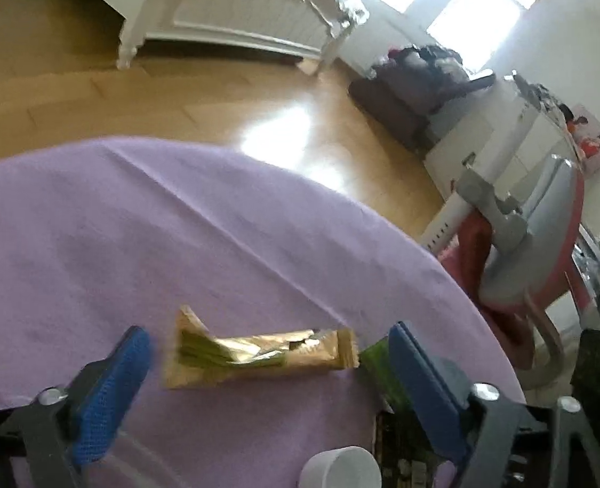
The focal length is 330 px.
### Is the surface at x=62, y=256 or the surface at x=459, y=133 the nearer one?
The surface at x=62, y=256

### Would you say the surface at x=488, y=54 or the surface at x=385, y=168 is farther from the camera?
The surface at x=488, y=54

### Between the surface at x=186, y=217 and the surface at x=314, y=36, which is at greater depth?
The surface at x=314, y=36

